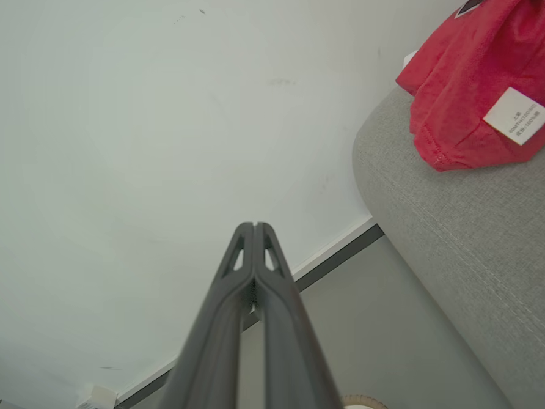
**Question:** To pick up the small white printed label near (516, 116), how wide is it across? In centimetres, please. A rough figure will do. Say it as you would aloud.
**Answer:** three centimetres

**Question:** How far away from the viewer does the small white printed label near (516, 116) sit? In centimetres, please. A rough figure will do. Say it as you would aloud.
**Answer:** nineteen centimetres

